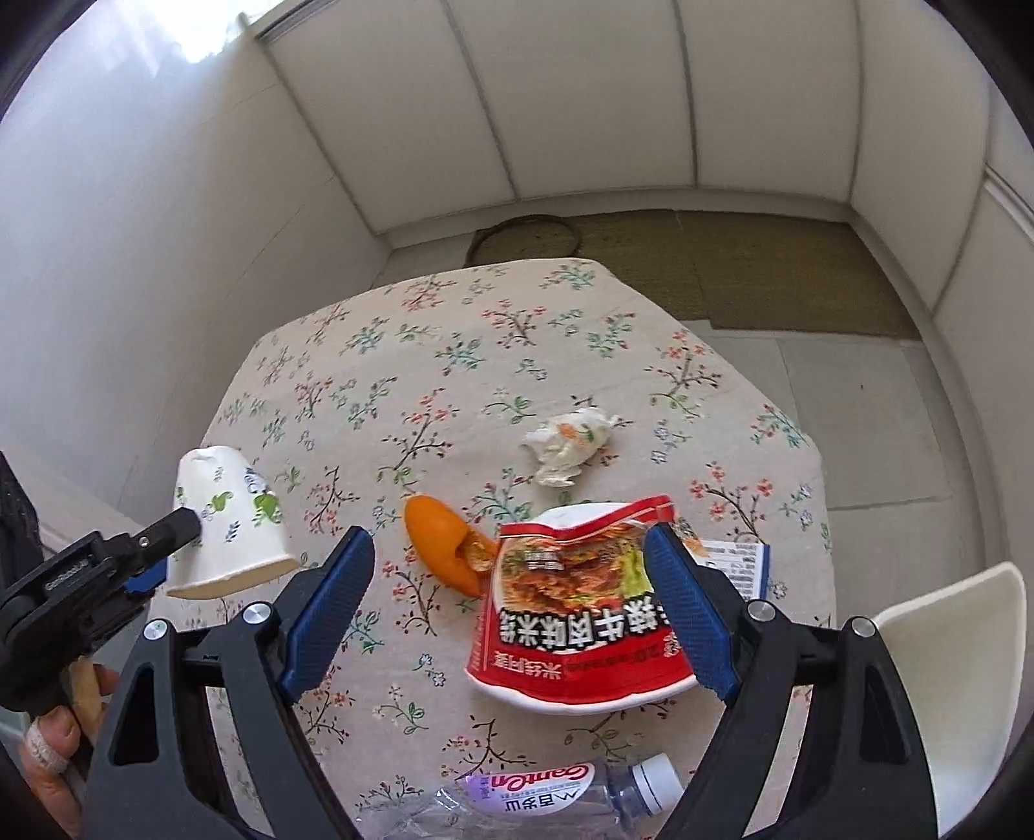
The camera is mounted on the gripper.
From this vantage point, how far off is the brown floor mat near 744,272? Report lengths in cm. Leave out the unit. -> 61.9
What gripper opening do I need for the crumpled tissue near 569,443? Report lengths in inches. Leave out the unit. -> 1.3
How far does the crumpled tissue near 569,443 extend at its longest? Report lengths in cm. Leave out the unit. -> 5.6
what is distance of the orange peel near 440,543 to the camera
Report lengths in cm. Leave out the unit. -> 21.5
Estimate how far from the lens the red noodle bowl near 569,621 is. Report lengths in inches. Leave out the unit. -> 5.7
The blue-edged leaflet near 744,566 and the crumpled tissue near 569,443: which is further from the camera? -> crumpled tissue
